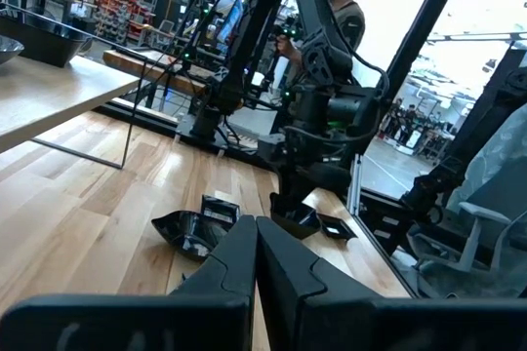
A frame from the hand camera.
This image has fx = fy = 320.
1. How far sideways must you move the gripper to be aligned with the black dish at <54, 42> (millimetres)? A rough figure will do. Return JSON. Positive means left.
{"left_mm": 200}
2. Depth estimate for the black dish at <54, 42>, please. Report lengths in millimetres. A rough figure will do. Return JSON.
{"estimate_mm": 335}
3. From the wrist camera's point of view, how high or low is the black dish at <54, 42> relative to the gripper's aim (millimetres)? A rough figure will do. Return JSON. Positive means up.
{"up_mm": 78}
